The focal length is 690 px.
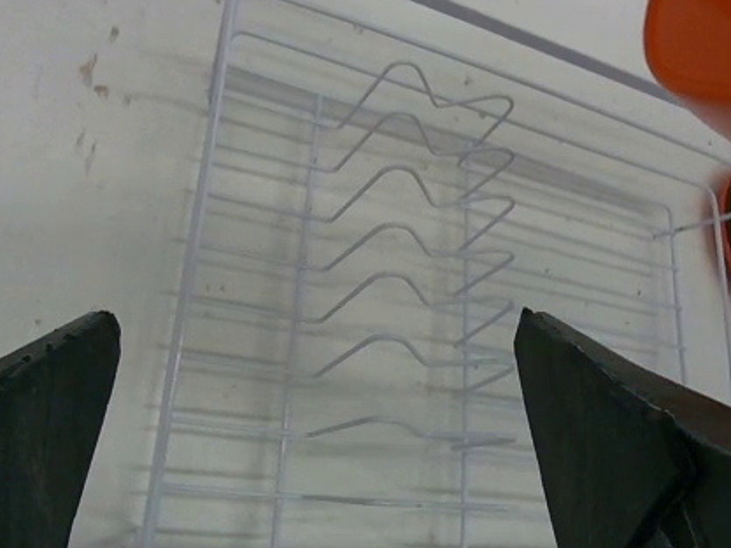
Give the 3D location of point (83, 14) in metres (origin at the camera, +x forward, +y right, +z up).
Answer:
(0.373, -0.159, 0.146)

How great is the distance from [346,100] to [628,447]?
1.233ft

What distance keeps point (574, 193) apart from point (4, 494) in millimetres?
467

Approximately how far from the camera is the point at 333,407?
38.8 centimetres

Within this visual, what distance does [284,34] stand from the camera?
430 millimetres

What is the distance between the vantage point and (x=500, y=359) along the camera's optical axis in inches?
17.55

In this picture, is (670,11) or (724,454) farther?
(670,11)

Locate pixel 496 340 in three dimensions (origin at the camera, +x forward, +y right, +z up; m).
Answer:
(0.449, 0.085, -0.043)

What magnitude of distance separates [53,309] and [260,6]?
0.745ft

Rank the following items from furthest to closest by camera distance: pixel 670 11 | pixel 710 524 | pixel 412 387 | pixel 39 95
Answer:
pixel 412 387
pixel 39 95
pixel 670 11
pixel 710 524

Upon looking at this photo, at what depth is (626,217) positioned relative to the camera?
20.92 inches

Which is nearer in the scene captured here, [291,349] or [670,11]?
[670,11]

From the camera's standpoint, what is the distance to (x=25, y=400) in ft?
0.367

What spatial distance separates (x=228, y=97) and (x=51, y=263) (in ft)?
0.463

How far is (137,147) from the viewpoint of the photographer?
37.0 centimetres

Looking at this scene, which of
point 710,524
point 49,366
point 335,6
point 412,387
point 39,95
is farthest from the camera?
point 335,6

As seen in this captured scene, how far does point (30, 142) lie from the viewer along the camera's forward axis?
0.345 metres

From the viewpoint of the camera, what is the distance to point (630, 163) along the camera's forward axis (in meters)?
0.546

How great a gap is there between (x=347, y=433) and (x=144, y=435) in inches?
4.39

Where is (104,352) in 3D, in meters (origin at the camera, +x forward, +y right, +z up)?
(0.147, -0.056, -0.017)

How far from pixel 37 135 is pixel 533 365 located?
0.306 meters

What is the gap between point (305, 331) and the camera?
0.391 meters

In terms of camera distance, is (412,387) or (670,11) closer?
(670,11)
